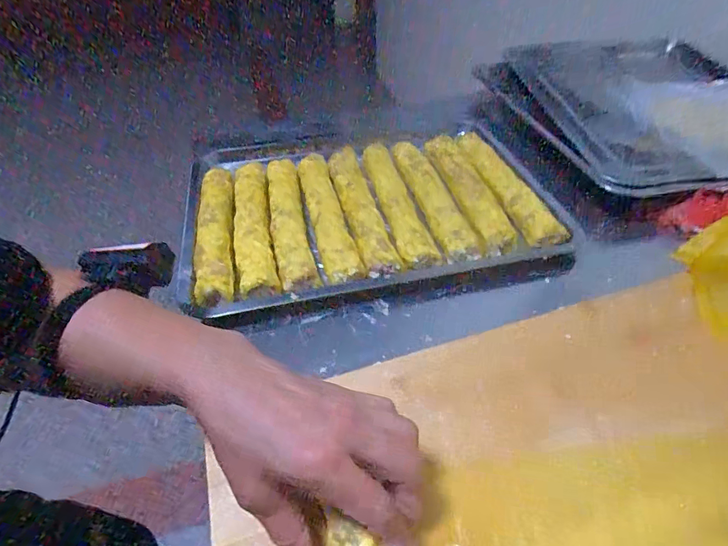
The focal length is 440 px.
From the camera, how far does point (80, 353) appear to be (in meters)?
0.29

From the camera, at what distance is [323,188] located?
0.54 m

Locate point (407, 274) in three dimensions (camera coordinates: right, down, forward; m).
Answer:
(0.044, 0.001, 0.442)

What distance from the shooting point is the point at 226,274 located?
0.43 metres

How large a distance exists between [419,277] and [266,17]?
0.937 ft

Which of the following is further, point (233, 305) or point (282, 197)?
point (282, 197)

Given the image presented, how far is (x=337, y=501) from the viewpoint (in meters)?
0.23

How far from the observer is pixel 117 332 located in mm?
294

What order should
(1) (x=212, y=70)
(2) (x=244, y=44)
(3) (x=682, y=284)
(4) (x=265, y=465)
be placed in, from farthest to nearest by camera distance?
(1) (x=212, y=70), (2) (x=244, y=44), (3) (x=682, y=284), (4) (x=265, y=465)

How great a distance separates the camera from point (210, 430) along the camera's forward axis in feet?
0.81

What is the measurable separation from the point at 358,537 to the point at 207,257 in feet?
0.99

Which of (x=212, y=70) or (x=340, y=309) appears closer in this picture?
(x=340, y=309)

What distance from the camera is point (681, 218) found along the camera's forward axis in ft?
1.63

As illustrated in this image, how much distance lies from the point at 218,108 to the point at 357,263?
0.32 metres

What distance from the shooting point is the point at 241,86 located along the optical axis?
53.8 centimetres

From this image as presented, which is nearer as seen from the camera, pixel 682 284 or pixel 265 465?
pixel 265 465

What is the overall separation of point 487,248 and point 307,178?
9.48 inches

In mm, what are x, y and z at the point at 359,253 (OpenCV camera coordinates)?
(-5, -20, 453)

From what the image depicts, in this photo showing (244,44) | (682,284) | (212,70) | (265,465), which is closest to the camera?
(265,465)

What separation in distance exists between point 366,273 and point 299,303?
0.239 feet

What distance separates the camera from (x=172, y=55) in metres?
0.53

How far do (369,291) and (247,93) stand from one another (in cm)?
30.6

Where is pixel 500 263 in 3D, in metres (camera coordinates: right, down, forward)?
(0.141, -0.009, 0.452)
